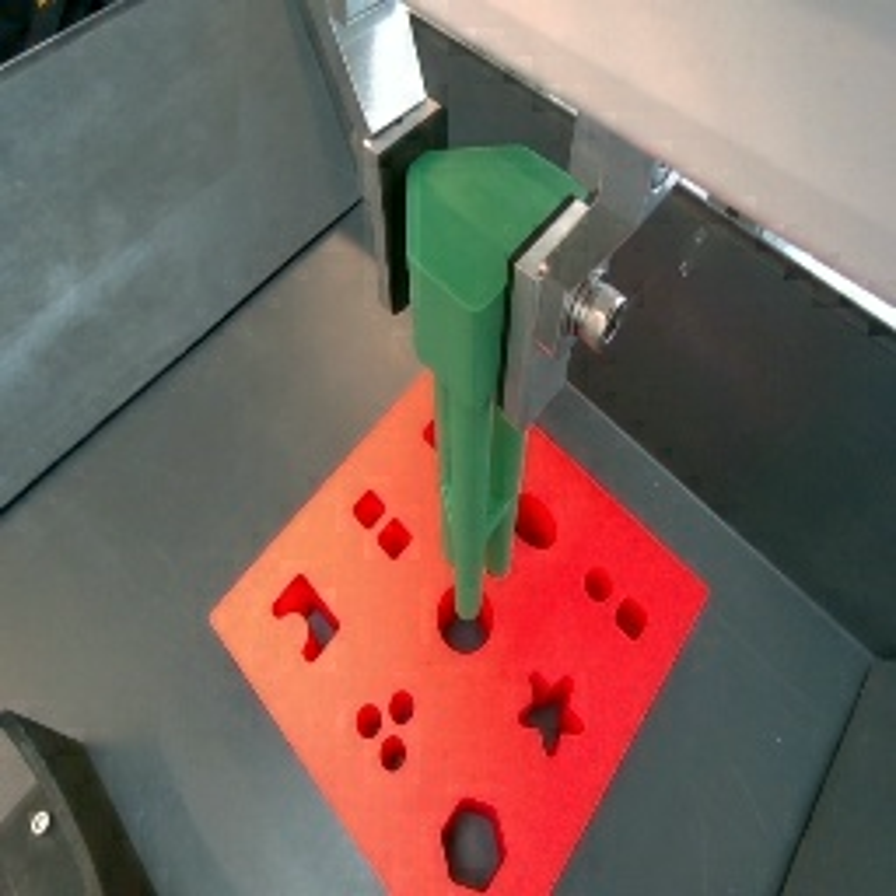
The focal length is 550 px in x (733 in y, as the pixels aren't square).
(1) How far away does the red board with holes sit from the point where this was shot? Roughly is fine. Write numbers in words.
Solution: Three hundred nine millimetres
